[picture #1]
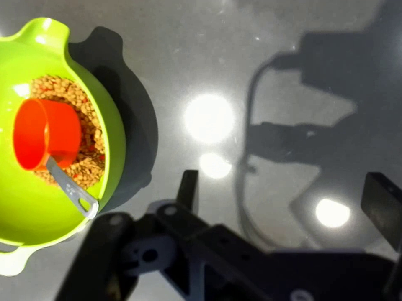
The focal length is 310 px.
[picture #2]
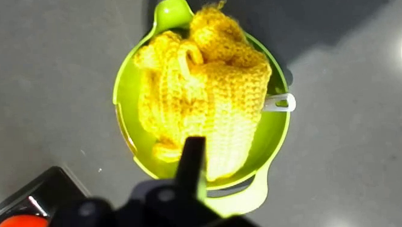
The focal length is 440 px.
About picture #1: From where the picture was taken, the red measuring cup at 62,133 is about 12 inches away.
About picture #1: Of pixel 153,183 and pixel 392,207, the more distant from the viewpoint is pixel 153,183.
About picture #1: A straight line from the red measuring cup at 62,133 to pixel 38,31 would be 4 inches long.
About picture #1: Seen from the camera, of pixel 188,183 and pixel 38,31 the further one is pixel 38,31.
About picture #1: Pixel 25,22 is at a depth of 14 inches.
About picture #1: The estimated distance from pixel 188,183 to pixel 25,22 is 13 inches.
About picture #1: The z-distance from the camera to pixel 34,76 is 13 inches.
